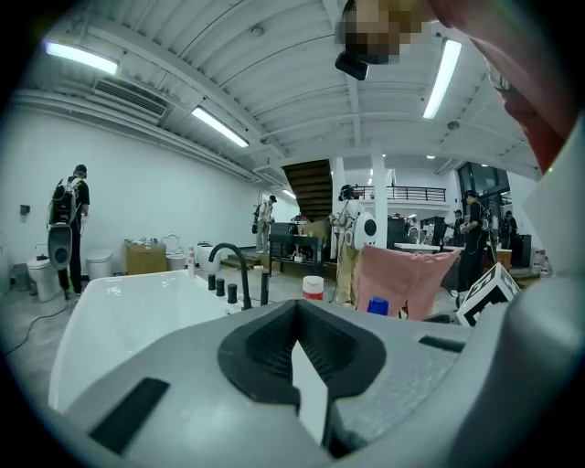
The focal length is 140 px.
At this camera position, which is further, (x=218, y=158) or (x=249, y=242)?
(x=249, y=242)

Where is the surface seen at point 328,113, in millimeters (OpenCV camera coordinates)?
(588, -1992, 1909)

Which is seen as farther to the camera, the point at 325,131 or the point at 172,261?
the point at 325,131

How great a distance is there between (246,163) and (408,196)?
8467 mm

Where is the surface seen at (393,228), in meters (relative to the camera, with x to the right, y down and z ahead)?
(2.014, -0.022, 2.448)

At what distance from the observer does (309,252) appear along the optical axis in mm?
3277

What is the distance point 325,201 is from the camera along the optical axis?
4.43m

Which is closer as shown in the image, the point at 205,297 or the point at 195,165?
the point at 205,297

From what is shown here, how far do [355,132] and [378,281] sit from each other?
2.54 m

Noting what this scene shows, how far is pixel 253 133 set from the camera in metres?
2.50

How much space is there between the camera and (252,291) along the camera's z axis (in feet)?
6.61

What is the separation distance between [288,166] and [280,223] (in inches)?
66.29

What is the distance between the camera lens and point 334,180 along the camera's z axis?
315.0 cm

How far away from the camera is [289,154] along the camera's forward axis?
3.28 m

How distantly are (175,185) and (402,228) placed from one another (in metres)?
4.83

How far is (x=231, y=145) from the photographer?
2871mm

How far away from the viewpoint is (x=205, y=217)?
10.220 feet

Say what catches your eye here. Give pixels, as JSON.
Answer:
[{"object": "blue bottle", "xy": [378, 306]}]
